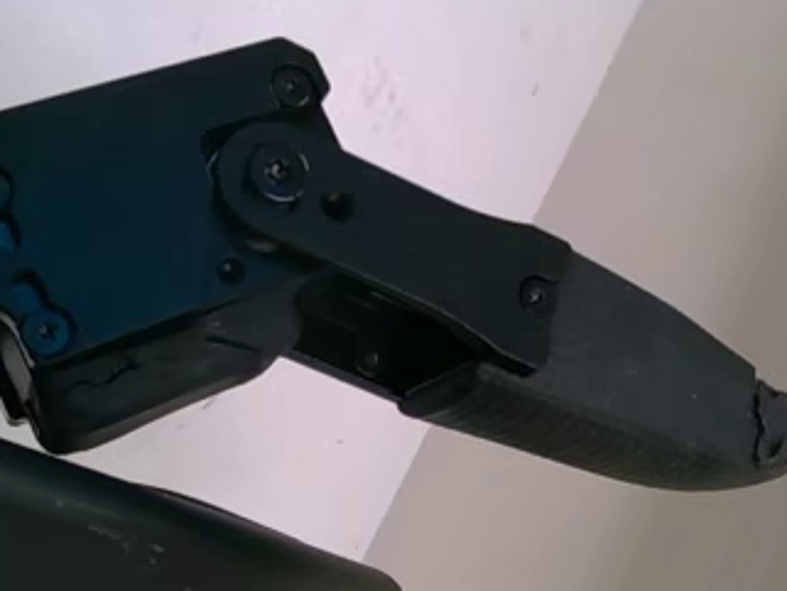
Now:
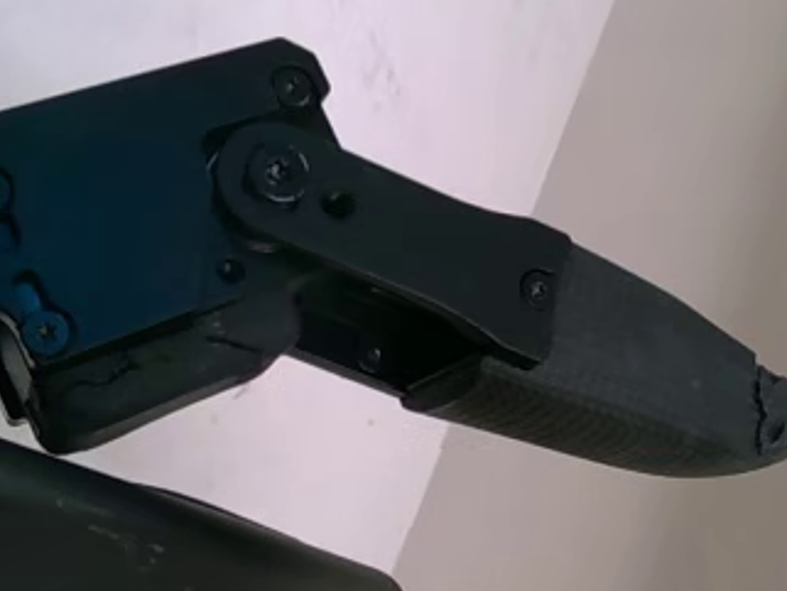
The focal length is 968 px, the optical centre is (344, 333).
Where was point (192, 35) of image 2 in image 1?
[197, 36]
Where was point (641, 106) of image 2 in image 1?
[639, 148]
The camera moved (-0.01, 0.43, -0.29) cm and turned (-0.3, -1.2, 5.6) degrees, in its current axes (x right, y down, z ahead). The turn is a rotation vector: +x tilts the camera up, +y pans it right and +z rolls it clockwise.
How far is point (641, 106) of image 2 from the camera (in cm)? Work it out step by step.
Same point in image 1: (639, 148)
Lens distortion: small
With the camera's turn undone = (639, 148) rotated by (0.3, 1.2, -5.6) degrees = (642, 112)
Disparity in y = 112 - 106 = 6 px, too small to triangulate
Estimated depth ~ 49.3 cm
